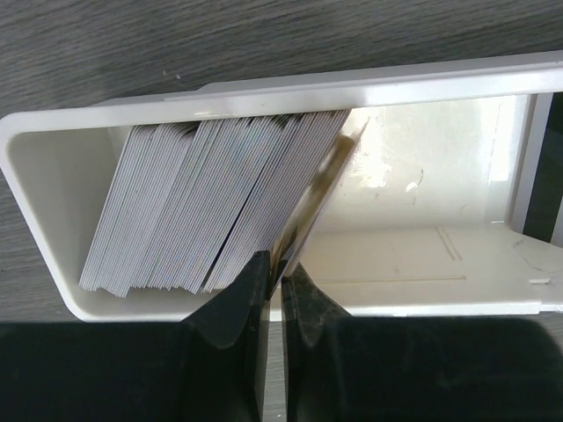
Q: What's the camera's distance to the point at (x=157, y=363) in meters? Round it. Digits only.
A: 0.03
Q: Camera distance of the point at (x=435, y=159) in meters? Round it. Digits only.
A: 0.19
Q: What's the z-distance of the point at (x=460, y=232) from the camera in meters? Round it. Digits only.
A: 0.20
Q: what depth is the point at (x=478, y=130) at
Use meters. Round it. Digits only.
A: 0.18
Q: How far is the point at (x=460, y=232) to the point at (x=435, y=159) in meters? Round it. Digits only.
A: 0.04
